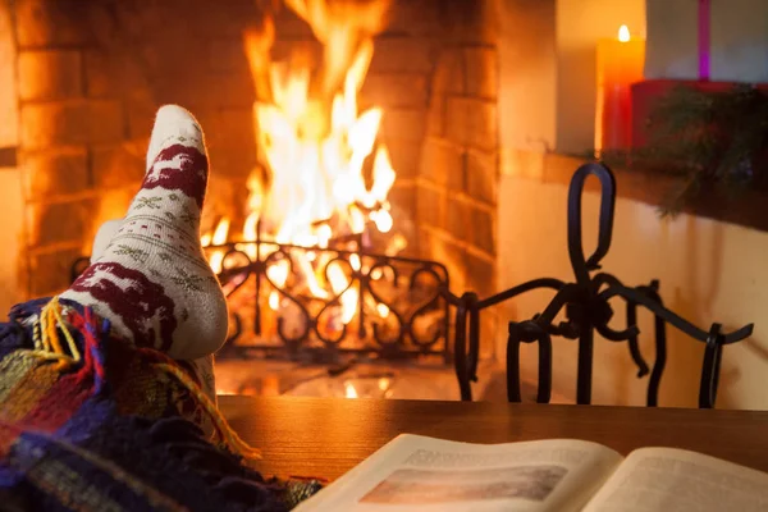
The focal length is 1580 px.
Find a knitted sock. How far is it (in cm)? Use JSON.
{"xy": [161, 254], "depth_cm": 146.9}
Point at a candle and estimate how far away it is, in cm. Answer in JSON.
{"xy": [617, 88], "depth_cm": 219.0}
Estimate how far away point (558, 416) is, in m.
1.560
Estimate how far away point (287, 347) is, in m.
2.472
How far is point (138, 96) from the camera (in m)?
2.596
